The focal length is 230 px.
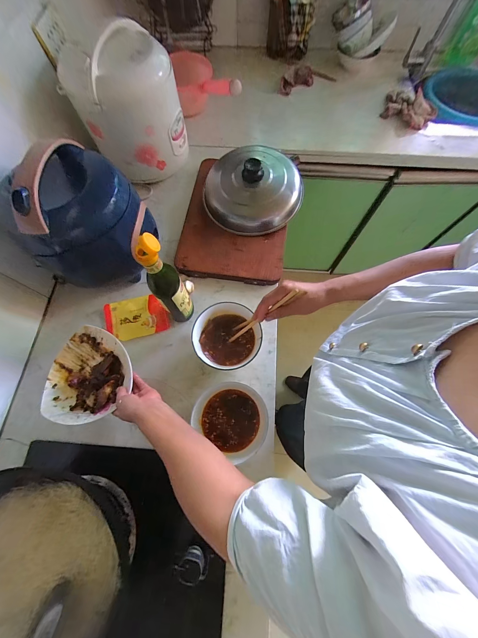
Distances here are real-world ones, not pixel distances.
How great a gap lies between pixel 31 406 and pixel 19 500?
0.648 feet

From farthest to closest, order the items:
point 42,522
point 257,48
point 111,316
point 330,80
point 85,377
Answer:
point 257,48 > point 330,80 > point 111,316 > point 85,377 > point 42,522

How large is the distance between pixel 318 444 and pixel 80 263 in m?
0.505

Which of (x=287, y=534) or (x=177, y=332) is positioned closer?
(x=287, y=534)

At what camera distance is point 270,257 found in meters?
0.604

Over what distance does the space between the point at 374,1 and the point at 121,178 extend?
3.987 ft

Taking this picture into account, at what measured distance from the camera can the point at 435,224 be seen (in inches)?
41.34

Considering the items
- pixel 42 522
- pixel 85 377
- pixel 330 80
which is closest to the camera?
pixel 42 522

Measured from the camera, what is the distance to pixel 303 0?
909 mm

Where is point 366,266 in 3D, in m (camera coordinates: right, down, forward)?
(0.724, -0.299, 1.327)

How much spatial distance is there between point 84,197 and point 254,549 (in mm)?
577

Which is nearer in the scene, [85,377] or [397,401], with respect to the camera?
[397,401]

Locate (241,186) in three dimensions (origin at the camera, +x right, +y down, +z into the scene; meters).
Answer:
(0.006, -0.338, 0.597)

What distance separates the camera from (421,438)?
0.548 feet

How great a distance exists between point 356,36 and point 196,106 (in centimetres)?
67.6

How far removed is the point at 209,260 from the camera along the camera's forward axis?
595 millimetres

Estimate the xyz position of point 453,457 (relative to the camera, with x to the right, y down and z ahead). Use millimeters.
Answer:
(134, 86, 145)

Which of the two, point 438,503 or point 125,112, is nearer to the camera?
point 438,503

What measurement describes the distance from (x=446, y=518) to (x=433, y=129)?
3.933ft

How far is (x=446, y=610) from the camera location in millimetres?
97

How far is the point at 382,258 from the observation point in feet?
4.121

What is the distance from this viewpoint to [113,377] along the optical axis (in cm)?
48.3

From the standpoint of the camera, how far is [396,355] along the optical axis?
0.234 metres
